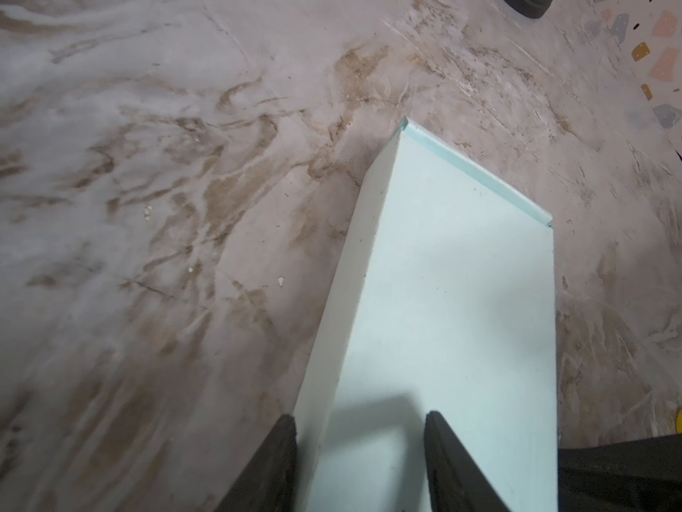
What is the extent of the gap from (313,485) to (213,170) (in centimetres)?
12.5

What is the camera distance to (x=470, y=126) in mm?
223

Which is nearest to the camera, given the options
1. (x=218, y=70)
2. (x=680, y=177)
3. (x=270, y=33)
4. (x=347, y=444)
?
(x=347, y=444)

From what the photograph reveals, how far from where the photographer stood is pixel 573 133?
0.930 ft

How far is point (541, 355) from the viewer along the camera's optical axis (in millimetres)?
124

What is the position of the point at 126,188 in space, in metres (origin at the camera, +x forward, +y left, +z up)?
(0.125, 0.087, 0.025)

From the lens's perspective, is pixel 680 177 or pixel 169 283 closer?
pixel 169 283

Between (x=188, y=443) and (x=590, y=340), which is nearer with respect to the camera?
(x=188, y=443)

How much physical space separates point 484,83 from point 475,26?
66mm

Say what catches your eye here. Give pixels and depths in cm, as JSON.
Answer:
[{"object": "box", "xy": [442, 289], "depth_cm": 11.4}]

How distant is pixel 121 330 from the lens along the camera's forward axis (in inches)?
4.30

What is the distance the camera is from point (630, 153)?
0.325 meters

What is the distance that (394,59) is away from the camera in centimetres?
21.2

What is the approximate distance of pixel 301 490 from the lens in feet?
0.265

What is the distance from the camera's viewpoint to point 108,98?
0.439 feet

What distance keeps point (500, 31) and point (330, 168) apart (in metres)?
0.263

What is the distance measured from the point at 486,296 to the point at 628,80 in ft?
1.657

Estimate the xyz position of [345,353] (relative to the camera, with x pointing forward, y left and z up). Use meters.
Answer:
(0.092, -0.002, -0.030)
